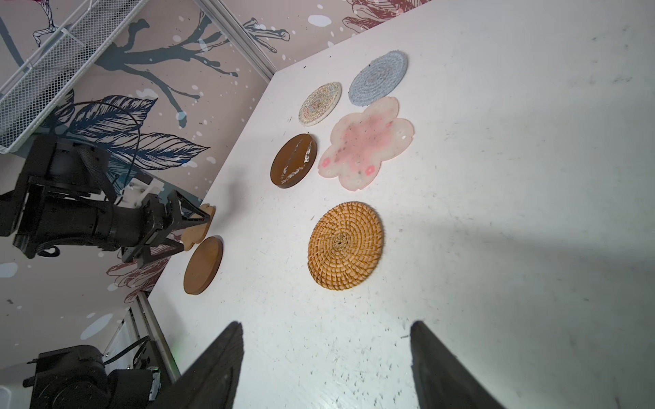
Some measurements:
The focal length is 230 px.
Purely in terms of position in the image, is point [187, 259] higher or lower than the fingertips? Higher
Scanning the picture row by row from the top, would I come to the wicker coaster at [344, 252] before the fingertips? Yes
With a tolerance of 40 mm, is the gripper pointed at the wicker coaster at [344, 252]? No
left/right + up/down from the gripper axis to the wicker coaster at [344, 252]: Right: 24 mm, then down: 90 mm
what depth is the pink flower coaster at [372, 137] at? 340 mm
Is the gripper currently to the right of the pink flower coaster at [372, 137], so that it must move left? No
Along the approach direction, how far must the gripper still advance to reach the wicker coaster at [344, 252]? 161 mm
